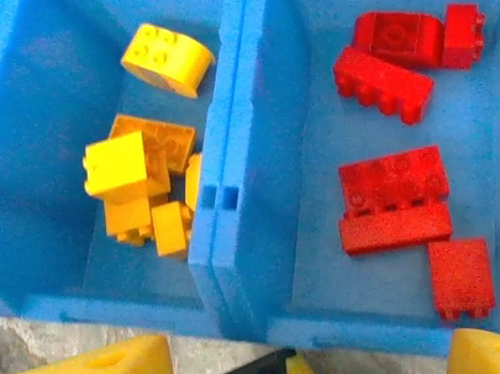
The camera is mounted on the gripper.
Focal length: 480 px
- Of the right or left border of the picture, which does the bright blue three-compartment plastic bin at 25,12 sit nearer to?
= left
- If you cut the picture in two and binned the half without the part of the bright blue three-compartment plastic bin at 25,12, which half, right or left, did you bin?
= right
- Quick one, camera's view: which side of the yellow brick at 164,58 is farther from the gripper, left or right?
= left
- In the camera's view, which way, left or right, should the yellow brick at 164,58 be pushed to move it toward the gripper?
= right
